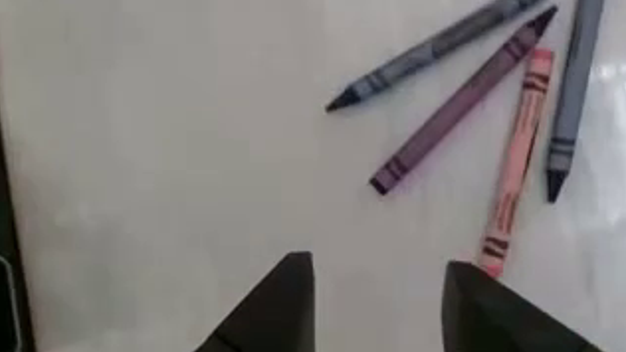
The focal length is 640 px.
[INFO] the purple stick at (x=462, y=103) camera depth: 9.1 inches.
[INFO] spatial distance the point at (x=387, y=143) to the purple stick at (x=462, y=103): 1.2 inches.
[INFO] distance the point at (x=107, y=88) to the salmon-pink stick at (x=516, y=165): 6.5 inches.
[INFO] the dark blue stick at (x=571, y=76) z-depth: 8.9 inches.
[INFO] the salmon-pink stick at (x=516, y=165) camera depth: 8.9 inches.
[INFO] distance from camera to the point at (x=107, y=88): 10.5 inches.
[INFO] the point at (x=424, y=333) z distance from camera: 8.9 inches.
